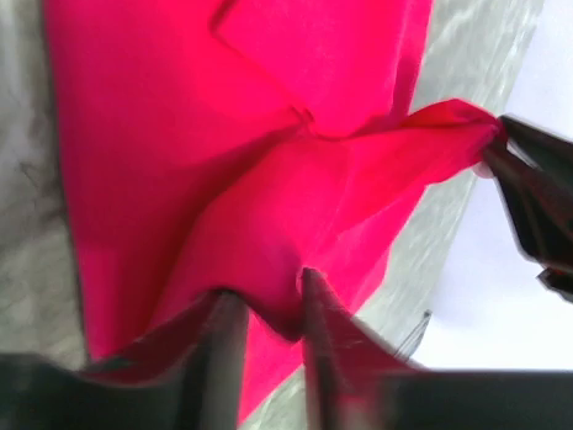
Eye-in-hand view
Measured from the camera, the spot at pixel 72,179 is 14.7 cm away.
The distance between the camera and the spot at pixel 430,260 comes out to 65.6 cm.
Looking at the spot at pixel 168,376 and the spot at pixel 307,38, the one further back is the spot at pixel 307,38.
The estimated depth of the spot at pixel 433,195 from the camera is 51.8 cm.
